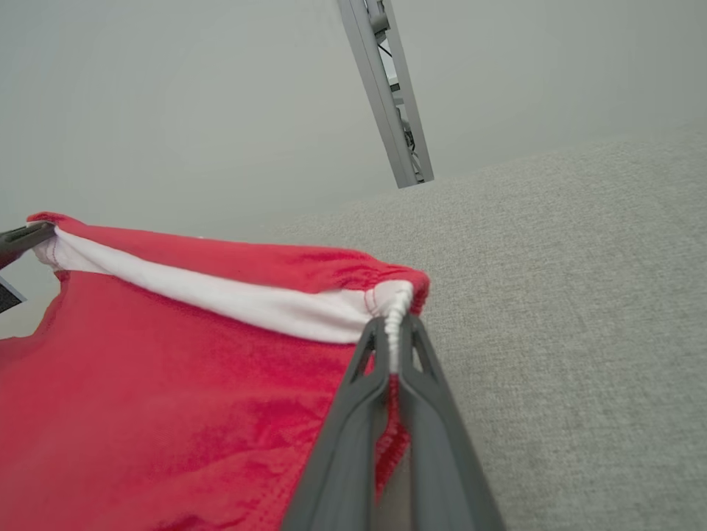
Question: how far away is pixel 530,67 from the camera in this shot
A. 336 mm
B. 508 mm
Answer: B

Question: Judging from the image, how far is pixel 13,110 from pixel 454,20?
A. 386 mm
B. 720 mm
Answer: B

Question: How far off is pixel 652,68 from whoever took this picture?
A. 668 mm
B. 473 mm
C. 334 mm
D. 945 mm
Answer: B

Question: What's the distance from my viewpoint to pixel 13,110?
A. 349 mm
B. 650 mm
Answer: B

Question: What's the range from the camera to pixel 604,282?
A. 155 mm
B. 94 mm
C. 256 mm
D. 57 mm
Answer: A

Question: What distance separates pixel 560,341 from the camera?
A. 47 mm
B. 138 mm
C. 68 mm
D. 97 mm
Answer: B

